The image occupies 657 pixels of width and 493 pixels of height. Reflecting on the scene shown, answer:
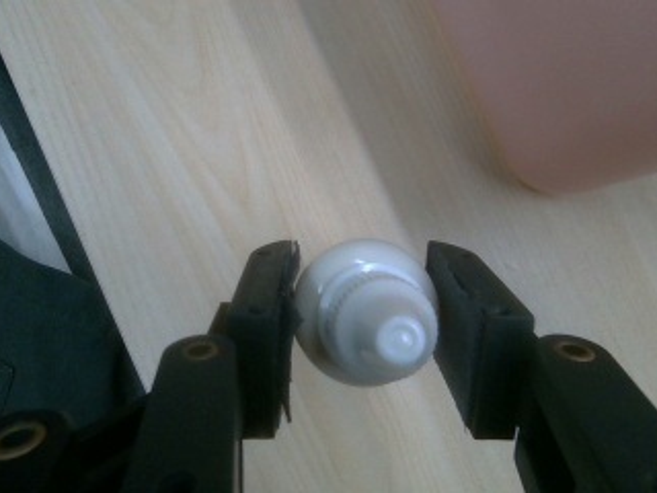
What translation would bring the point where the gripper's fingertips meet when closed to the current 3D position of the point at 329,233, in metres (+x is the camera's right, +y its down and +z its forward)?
(-0.006, -0.012, 0.057)

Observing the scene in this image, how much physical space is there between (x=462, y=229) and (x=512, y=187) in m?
0.025

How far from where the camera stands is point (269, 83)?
0.170 m

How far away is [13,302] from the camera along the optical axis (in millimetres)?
237

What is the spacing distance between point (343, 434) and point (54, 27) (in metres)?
0.190

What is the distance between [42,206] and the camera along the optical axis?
0.852 feet

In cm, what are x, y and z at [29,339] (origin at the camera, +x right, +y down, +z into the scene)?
(-16.3, 5.1, 23.7)

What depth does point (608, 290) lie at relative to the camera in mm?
175

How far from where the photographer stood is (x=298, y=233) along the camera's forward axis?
0.555ft

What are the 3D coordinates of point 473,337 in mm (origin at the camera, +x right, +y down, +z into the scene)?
(24, 15, 76)

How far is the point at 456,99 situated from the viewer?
0.570 feet

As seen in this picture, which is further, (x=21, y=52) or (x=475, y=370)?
(x=21, y=52)

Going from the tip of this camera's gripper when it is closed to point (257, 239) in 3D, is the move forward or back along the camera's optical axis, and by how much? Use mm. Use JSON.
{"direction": "forward", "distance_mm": 56}

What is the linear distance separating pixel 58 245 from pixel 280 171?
0.169 m

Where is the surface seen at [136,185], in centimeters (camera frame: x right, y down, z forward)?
(-7.3, -2.3, 16.6)

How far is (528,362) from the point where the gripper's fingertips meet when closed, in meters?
0.050

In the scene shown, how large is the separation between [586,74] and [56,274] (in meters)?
0.254

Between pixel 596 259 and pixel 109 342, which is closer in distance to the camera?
pixel 596 259

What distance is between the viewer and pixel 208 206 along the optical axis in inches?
6.60

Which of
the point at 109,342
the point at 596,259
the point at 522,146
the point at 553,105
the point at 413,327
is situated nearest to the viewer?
the point at 413,327

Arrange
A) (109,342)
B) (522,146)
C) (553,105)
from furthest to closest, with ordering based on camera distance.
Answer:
(109,342), (522,146), (553,105)

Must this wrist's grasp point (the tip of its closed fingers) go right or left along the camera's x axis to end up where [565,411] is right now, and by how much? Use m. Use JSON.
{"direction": "right", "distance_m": 0.024}

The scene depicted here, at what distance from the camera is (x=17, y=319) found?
237 mm

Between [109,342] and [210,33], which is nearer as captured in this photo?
[210,33]

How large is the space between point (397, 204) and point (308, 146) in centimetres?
4.0

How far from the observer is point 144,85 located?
0.551 ft

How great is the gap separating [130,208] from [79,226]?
2.0 cm
